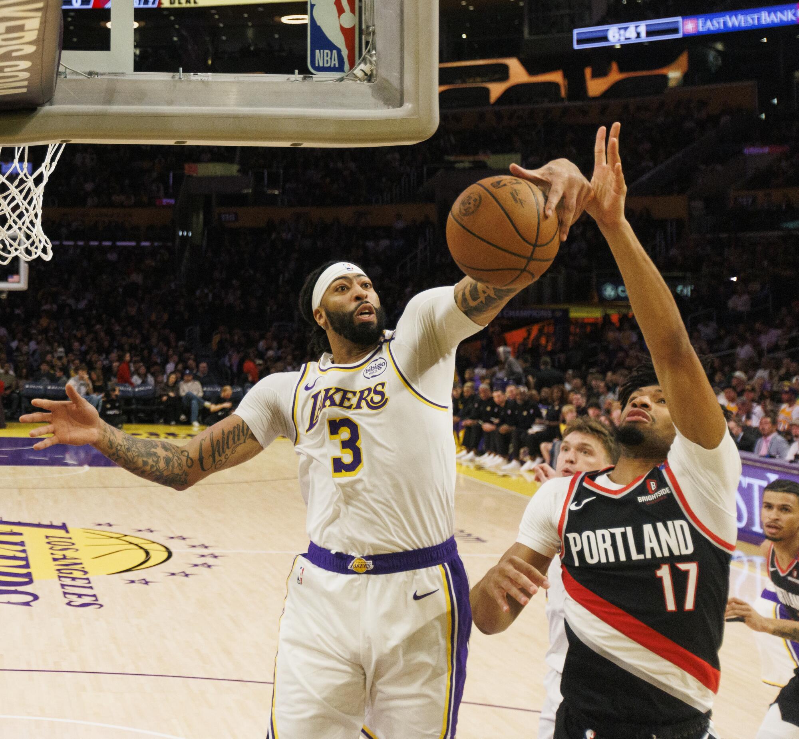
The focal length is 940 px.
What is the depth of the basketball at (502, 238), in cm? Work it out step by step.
Edges: (446, 232), (559, 232)
Real size: about 29.9 cm
Apparent size = 559 - 446 = 113 px
Depth = focal length * real size / apparent size = 940 * 29.9 / 113 = 248.7 cm
